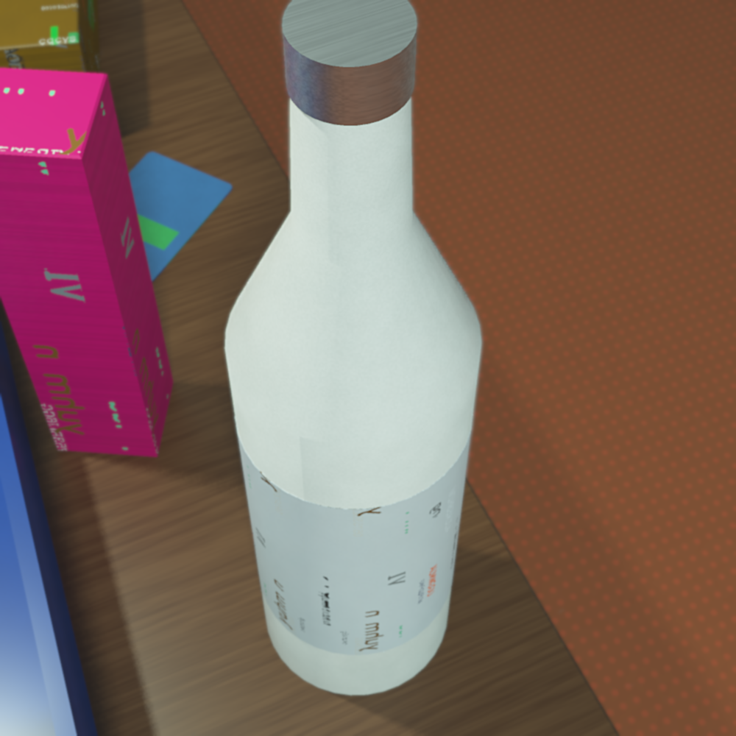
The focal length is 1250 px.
depth from camera for the bottle seen at [353, 369]
roughly 13.2in
the depth at the point at [430, 40]?
roughly 73.4in
If I'm looking through this camera, how far away is the box seen at [79, 265]?
roughly 18.0in
Depth of the point at [321, 329] from the viewer?
roughly 13.0in
What distance separates the point at [2, 322] from the camera?
roughly 23.9in
What is the distance between the camera and the point at [291, 508]?
roughly 15.2in
Could you work out the distance between the box seen at [79, 265] and the bottle seen at [353, 369]?
roughly 6.4in
What's the range from the camera to the point at [435, 517]?
roughly 15.8in
